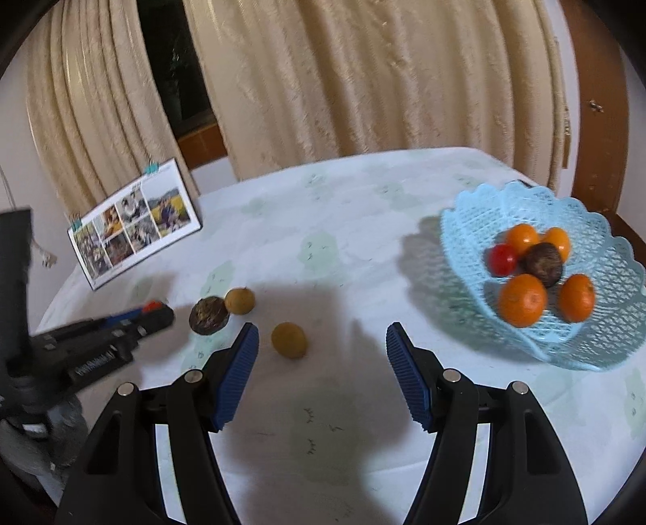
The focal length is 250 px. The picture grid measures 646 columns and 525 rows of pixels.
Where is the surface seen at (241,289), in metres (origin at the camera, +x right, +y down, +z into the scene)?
(-0.074, 0.023, 0.225)

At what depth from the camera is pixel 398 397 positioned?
13.6cm

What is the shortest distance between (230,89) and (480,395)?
74.4 cm

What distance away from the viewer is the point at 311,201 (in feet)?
1.230

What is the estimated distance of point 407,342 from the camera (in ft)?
0.313

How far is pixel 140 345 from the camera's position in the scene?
0.217 metres

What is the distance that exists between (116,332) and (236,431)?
0.103 m

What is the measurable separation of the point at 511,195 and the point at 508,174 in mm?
208

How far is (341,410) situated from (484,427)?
0.094 meters

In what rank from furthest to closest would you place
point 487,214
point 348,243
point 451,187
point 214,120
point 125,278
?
1. point 214,120
2. point 125,278
3. point 451,187
4. point 348,243
5. point 487,214

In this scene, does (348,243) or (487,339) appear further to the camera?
(348,243)

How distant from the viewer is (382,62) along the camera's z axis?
484 millimetres

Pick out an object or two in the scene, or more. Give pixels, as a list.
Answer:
- blue lattice basket (606,347)

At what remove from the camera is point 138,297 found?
0.292 meters

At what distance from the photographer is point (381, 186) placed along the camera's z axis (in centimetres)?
36.6

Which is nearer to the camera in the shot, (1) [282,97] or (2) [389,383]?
(2) [389,383]

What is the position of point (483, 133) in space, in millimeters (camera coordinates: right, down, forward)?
(524, -418, 586)

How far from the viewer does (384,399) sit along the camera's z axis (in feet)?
0.451
